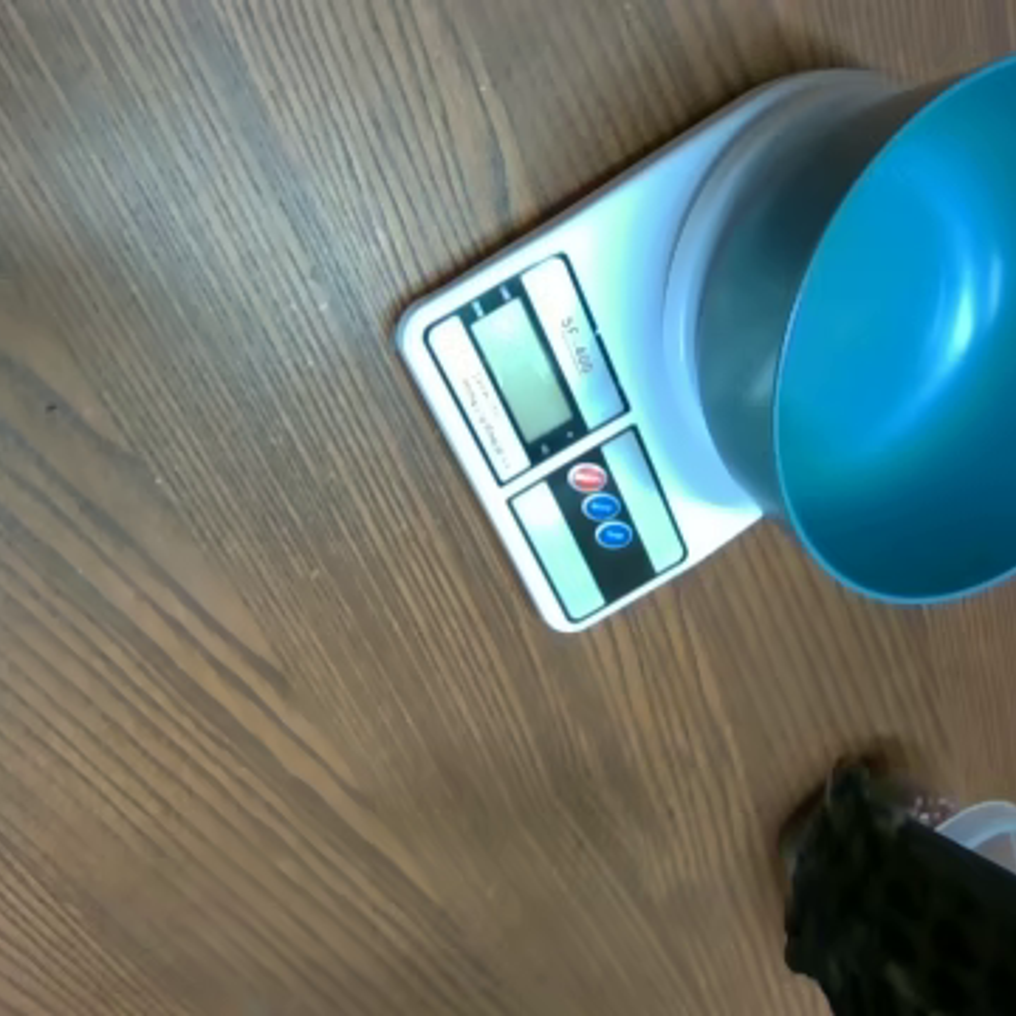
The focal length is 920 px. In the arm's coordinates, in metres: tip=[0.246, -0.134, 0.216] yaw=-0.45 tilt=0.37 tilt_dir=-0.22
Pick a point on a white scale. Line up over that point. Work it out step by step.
White scale: pixel (546, 348)
Going straight down, the gripper lands at: (119, 371)
Error right in the image ≈ 0.142 m
Error up in the image ≈ 0.003 m
Image right, in the arm's axes = (cos(yaw), sin(yaw)) = (cos(-0.45), sin(-0.45)) = (0.900, -0.435)
Image up, in the arm's axes = (-sin(yaw), cos(yaw)) = (0.435, 0.900)
Move = error right * image right + error up * image up = 0.142 * (0.900, -0.435) + 0.003 * (0.435, 0.900) = (0.129, -0.059) m
Target = tip + move = (0.246, -0.134) + (0.129, -0.059) = (0.375, -0.193) m
Length of the move = sqrt(0.129^2 + (-0.059)^2) = 0.142 m
Lined up before the move (within 0.02 m)? 0.142 >= 0.02, so no
